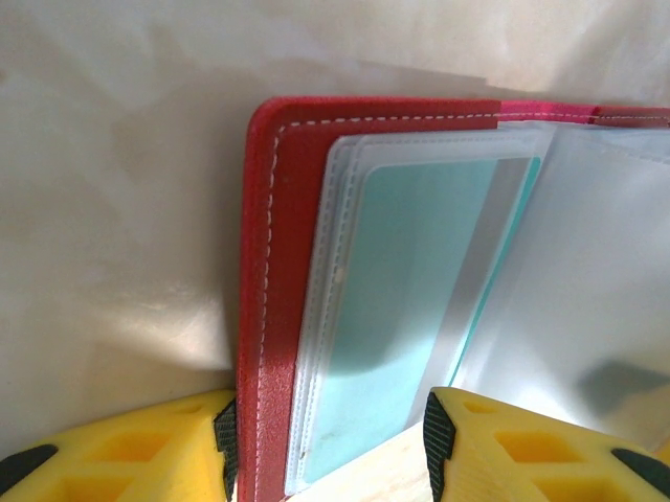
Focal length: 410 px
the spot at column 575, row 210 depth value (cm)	9.6
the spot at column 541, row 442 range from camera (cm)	6.9
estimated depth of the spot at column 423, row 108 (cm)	7.1
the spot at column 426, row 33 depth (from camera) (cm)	7.2
